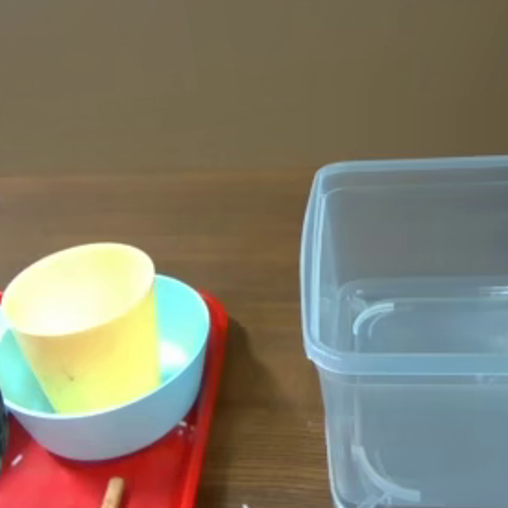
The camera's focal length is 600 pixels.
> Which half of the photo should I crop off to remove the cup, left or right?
Left.
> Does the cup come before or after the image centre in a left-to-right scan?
Before.
